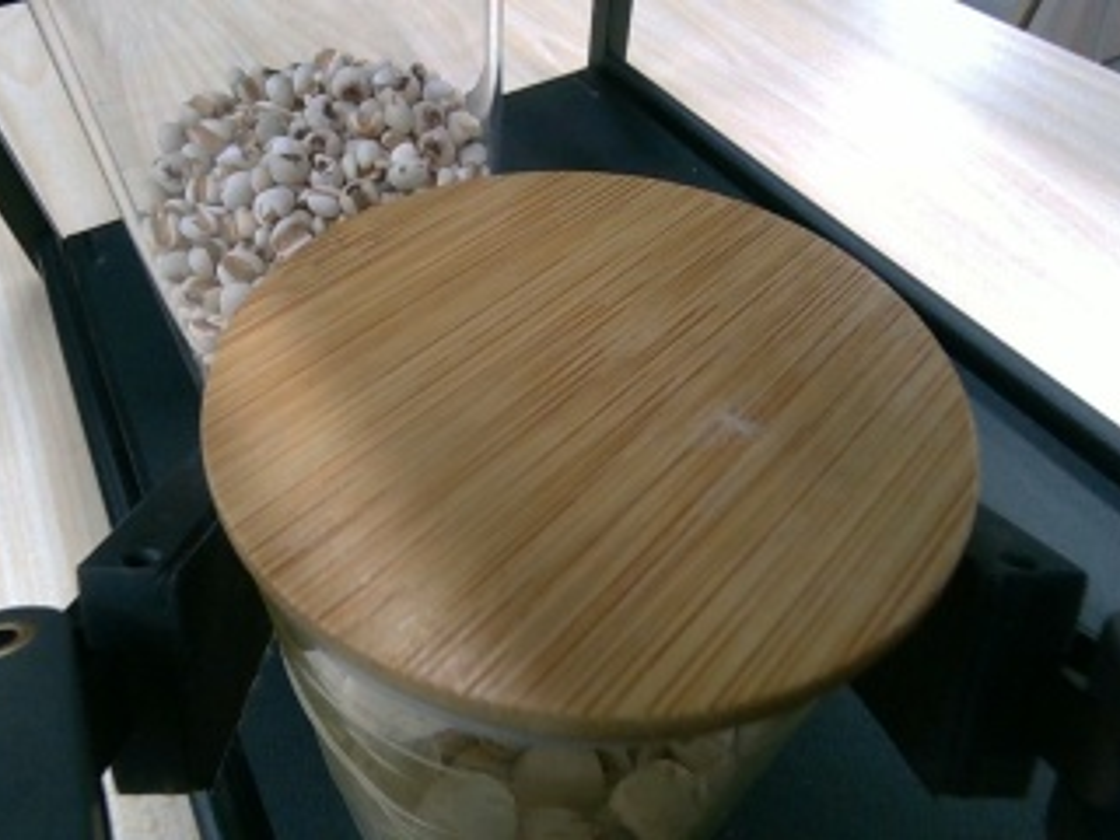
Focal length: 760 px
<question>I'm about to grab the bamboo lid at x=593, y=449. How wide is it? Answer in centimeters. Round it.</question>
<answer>I'd say 7 cm.</answer>
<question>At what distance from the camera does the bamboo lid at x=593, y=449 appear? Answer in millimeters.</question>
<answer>Roughly 68 mm from the viewpoint.</answer>
